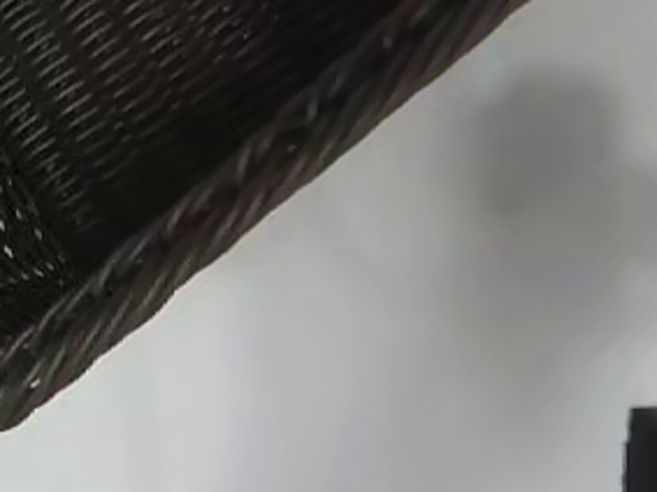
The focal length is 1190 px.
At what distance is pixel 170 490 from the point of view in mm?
360

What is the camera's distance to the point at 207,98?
0.340 metres

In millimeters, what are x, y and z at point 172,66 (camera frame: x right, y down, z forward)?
(-46, -53, 345)

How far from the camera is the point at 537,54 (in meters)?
0.343

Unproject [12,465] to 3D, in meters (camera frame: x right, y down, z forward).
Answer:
(-0.102, 0.071, 0.380)

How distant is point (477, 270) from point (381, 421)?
50mm

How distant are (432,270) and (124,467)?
4.47 inches

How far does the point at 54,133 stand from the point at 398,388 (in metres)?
0.127

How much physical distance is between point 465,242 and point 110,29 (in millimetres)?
123

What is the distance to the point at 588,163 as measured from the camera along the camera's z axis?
333 mm

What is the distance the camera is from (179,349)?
36.8 centimetres

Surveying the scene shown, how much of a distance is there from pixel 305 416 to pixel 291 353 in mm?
19

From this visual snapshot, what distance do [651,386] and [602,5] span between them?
0.105 m

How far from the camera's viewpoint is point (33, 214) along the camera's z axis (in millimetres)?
352

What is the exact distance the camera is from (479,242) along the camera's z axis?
0.340 metres

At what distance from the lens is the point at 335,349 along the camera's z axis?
350 mm

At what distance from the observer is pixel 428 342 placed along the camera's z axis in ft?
1.119

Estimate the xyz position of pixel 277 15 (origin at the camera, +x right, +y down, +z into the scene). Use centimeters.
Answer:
(-1.4, -6.6, 33.5)
